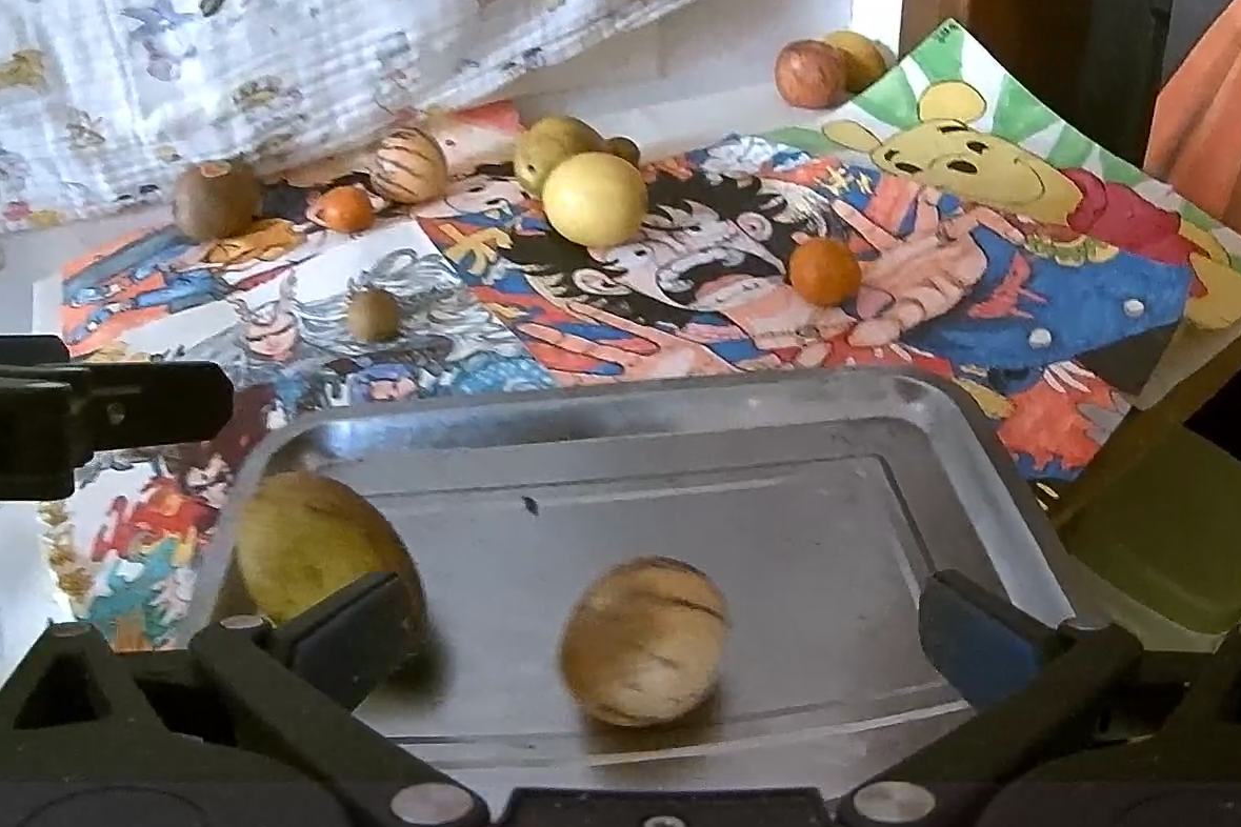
Turn the picture a quarter turn clockwise: would the yellow fruit at (594, 196) be above or below the small orange fruit at (822, 273)?
Above.

In image coordinates where x increases rightward, what sign, positive or negative, does the horizontal displacement from the small orange fruit at (822, 273) to the yellow fruit at (594, 196) have?
Negative.

Taking the top-left corner as the origin, which would have the minimum y pixel coordinate, the yellow fruit at (594, 196) or the tan fruit at (641, 647)?
The yellow fruit.

